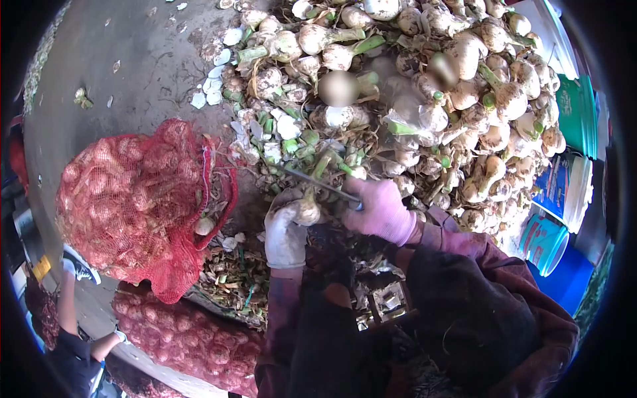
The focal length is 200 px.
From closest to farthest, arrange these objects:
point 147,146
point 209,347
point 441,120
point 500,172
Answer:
point 441,120 → point 500,172 → point 147,146 → point 209,347

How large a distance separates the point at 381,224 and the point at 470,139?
19.4cm

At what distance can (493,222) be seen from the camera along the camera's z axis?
44.1 centimetres

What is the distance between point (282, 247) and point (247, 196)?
7.85 inches

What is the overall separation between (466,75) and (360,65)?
0.193 metres

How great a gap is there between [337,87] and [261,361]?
18.17 inches

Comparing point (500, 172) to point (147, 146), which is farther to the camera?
point (147, 146)

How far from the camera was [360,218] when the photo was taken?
0.270m

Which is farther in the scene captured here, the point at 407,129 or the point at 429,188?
the point at 429,188

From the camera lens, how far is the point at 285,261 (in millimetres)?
286

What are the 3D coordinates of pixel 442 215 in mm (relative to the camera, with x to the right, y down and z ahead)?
(228, 39, 296)

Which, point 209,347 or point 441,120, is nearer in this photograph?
point 441,120

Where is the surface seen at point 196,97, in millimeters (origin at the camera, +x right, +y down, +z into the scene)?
(-246, -205, 353)

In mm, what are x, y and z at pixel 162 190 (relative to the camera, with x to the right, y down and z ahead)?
(-281, -5, 310)

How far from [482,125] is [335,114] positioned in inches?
8.76

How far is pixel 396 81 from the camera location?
0.262 meters

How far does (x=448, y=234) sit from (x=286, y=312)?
27.0 cm

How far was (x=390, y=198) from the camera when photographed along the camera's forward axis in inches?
9.94

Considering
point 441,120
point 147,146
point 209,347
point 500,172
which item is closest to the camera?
point 441,120

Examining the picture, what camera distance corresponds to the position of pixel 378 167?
421 millimetres

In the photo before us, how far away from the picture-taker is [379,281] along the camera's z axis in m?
0.519

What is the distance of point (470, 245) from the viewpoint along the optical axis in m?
0.227

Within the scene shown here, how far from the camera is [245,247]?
1.517 feet
